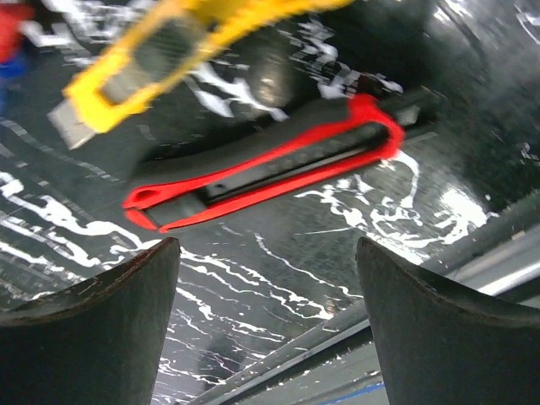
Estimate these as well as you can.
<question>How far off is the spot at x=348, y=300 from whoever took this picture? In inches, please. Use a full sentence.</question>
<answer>From the viewpoint of this photo, the spot at x=348, y=300 is 9 in away.</answer>
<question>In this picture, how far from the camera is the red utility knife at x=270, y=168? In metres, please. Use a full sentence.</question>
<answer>Relative to the camera, the red utility knife at x=270, y=168 sits at a depth of 0.14 m.</answer>
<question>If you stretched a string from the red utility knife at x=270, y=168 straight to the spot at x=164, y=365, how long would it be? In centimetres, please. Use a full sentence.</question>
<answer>As the crow flies, the red utility knife at x=270, y=168 to the spot at x=164, y=365 is 33 cm.</answer>
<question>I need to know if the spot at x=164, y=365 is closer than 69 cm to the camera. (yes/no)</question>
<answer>Yes</answer>
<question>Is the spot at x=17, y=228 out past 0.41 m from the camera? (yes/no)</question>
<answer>No</answer>
